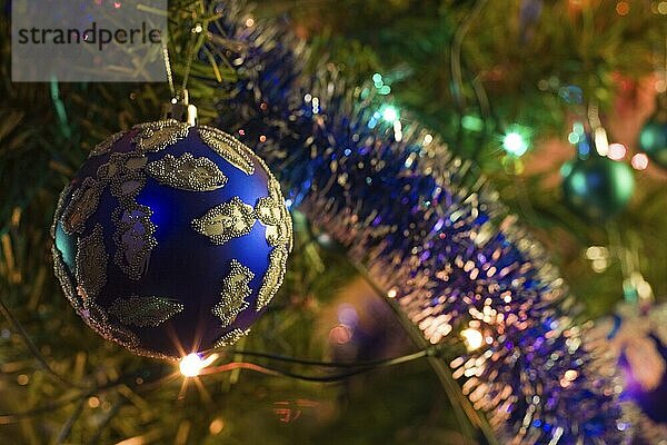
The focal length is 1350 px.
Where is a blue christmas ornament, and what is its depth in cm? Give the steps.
Pixel: (170, 238)
Edge pixels: (68, 296), (277, 183)
Apparent span = √((277 - 68)² + (296 - 183)²) = 238 px
Physical span ≈ 8.8 cm
Distance from the camera = focal length · physical span / apparent span = 1350 · 8.8 / 238 = 49.9 cm
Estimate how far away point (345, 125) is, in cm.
60.4
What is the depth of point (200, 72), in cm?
58.5
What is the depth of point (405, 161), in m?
0.602
